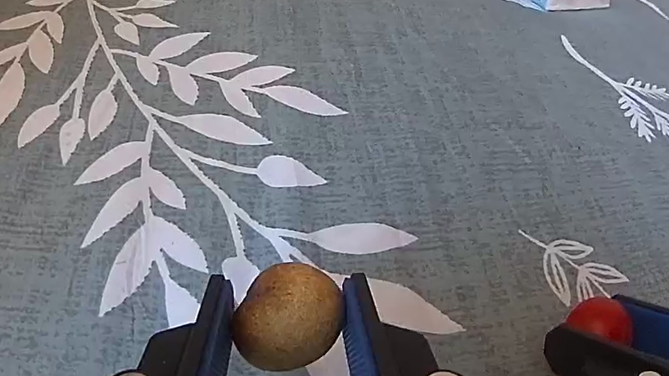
Find the brown kiwi-like fruit seen at [290, 313] in the image. Is the small red fruit seen at [603, 316] to the right or left of it? Right.
Is the brown kiwi-like fruit seen at [290, 313] over 2 inches across? No.
